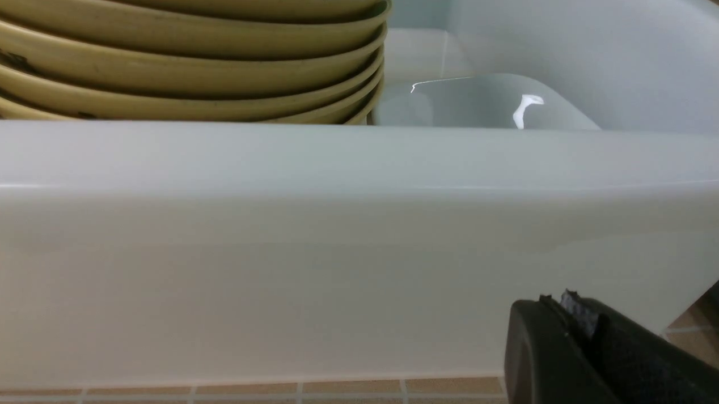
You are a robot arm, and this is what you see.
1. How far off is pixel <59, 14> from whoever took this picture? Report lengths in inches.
6.8 inches.
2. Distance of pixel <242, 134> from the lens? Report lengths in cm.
15.4 centimetres.
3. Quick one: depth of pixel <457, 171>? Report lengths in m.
0.149 metres.
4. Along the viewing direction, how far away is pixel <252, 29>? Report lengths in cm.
18.6 centimetres.
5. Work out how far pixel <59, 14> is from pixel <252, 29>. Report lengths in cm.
6.3 centimetres.
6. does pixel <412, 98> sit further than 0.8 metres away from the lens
No.
